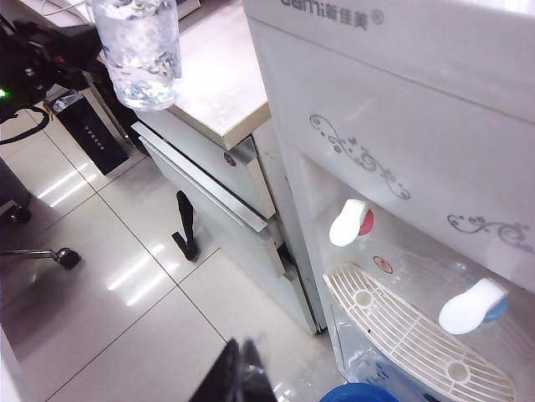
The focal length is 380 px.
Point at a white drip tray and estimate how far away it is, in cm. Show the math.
Position in the image: (405, 335)
Edge pixels: (399, 366), (432, 320)
Size in the image = √((432 - 399)² + (366 - 320)²) = 57 px
True size ≈ 6.2 cm
Depth = focal length · true size / size in the image = 380 · 6.2 / 57 = 41.3 cm
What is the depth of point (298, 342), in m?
1.12
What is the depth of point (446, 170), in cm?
19.5
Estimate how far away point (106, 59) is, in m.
0.39
